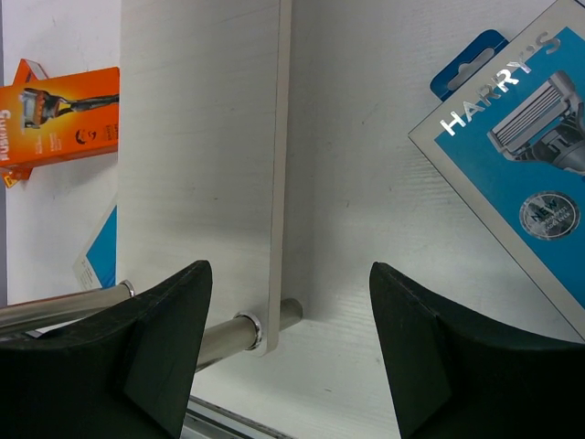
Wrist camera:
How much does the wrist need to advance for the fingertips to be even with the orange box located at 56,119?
0.301 metres
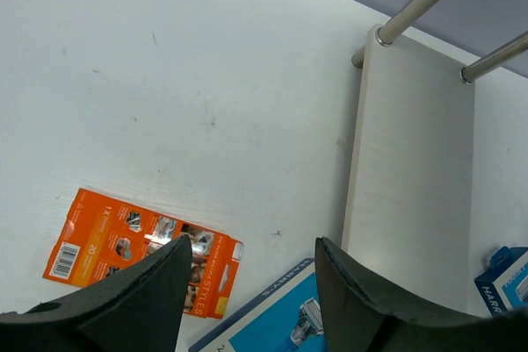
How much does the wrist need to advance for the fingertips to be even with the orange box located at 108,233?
0.124 metres
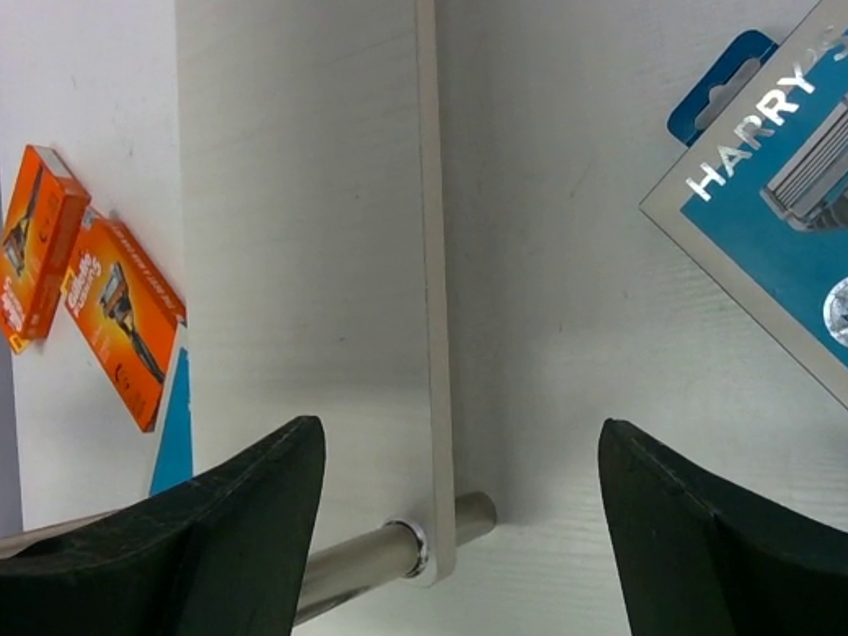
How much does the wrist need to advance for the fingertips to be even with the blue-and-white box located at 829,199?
0.108 metres
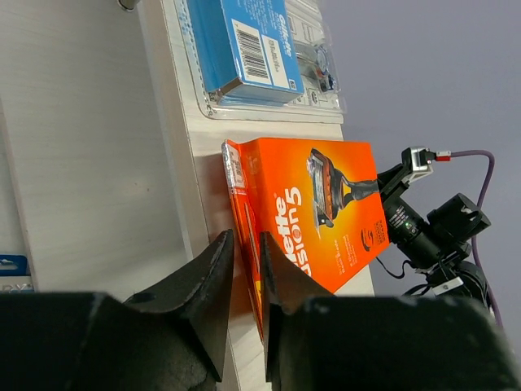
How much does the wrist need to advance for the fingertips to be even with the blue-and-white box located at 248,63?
0.088 metres
